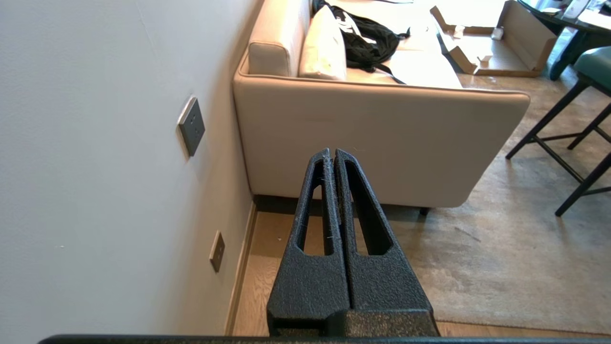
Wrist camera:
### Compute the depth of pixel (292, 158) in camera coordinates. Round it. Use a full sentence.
Along the camera's viewing axis, pixel (292, 158) is 108 centimetres out.

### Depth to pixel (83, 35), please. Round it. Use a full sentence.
The estimated depth of pixel (83, 35) from the camera is 32 centimetres.

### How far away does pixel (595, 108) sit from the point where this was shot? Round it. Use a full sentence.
The range from the camera to pixel (595, 108) is 195 centimetres.

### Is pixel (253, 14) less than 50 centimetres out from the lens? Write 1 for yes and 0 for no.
0

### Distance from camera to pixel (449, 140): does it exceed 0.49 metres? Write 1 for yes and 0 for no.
1

